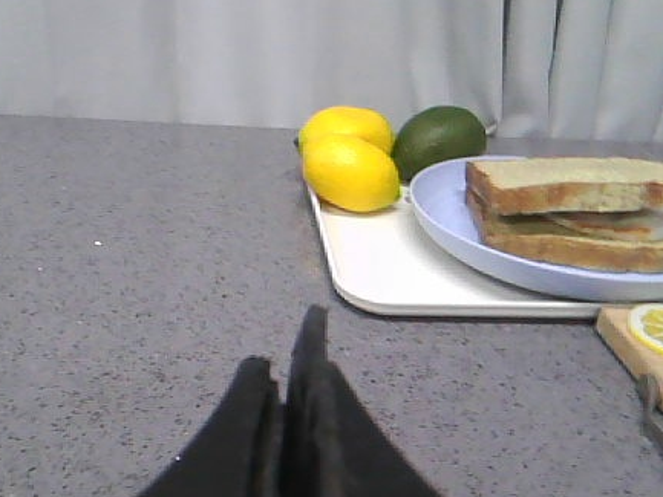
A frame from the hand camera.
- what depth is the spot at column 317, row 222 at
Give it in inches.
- 22.1 inches
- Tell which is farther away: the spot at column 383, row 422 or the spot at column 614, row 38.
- The spot at column 614, row 38
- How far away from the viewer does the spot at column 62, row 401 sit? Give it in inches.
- 14.6 inches
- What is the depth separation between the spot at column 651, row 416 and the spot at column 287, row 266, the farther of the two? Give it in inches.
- 4.9 inches
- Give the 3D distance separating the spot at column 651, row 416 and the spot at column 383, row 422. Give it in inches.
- 5.4 inches
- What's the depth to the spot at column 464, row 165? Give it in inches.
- 25.4 inches
